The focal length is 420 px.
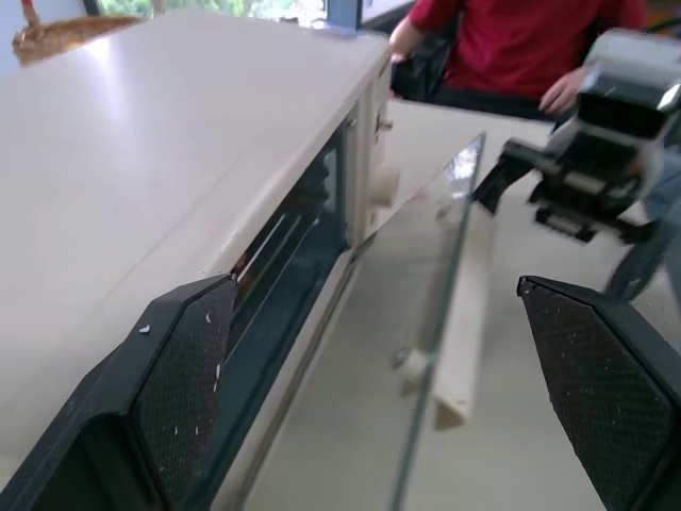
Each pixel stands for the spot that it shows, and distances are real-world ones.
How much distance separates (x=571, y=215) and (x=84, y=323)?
256 millimetres

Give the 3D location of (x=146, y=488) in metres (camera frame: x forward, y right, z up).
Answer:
(0.062, -0.029, -0.035)

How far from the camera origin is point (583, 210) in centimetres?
24.8

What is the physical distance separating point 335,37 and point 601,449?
29.9 cm

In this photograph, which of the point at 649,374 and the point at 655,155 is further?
the point at 655,155

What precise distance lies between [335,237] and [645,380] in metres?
0.295

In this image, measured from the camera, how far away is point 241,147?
186mm

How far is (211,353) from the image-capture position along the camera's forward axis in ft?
0.283

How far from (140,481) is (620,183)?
0.847 feet

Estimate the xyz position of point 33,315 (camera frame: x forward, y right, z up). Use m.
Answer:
(0.120, -0.090, -0.017)

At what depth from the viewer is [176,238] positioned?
0.471 feet

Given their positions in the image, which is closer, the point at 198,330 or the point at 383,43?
the point at 198,330

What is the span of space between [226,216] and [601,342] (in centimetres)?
12.2

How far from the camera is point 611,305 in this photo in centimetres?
7.6

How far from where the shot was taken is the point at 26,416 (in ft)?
0.327

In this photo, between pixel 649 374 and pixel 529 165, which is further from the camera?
pixel 529 165

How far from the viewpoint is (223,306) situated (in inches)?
3.80

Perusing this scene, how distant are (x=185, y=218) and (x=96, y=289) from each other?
1.51 inches

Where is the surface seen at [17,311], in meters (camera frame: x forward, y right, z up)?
(0.121, -0.095, -0.016)

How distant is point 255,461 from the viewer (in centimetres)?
25.4

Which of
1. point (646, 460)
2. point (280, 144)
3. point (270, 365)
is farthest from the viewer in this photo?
point (270, 365)

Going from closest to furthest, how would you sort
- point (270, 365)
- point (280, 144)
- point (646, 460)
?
point (646, 460), point (280, 144), point (270, 365)

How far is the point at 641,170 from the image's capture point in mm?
225
